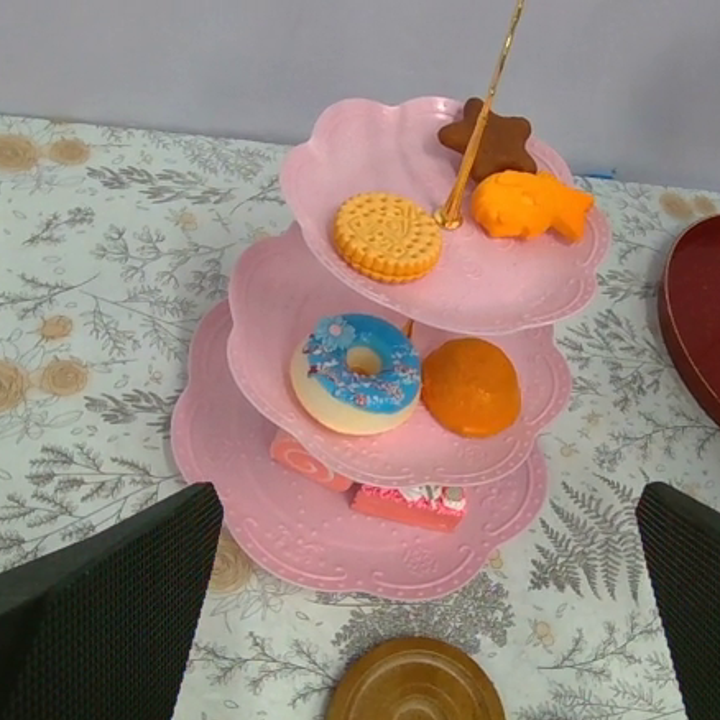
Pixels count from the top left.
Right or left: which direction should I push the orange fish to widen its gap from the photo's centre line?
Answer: right
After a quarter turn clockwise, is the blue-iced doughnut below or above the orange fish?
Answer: above
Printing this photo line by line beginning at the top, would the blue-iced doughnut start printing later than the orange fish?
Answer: yes
